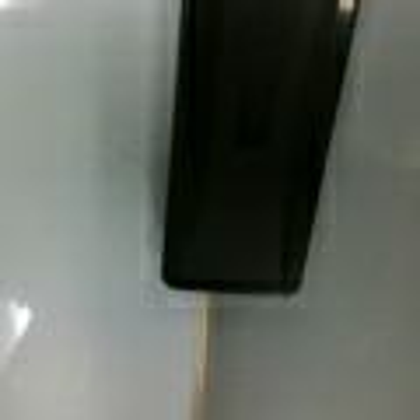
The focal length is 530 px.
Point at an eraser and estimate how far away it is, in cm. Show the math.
Pixel: (250, 148)
Edge pixels: (171, 137), (328, 150)
Apparent span = √((328 - 171)² + (150 - 137)²) = 158 px
Actual span ≈ 4.8 cm
Distance = focal length × actual span / apparent span = 530 × 4.8 / 158 = 16.1 cm
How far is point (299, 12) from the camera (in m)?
0.147
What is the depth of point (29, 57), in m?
0.178
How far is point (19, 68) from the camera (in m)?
0.179
